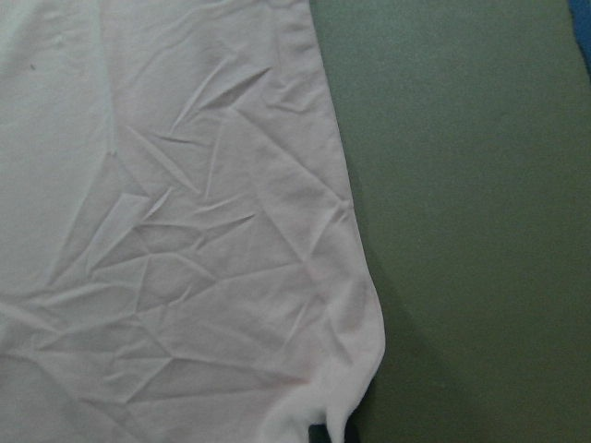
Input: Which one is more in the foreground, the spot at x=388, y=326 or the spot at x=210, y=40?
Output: the spot at x=388, y=326
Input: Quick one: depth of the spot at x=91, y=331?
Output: approximately 211 mm
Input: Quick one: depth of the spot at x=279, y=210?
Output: approximately 208 mm
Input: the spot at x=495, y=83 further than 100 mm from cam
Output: yes
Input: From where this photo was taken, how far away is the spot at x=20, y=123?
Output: approximately 231 mm
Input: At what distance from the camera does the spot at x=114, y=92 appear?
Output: approximately 226 mm
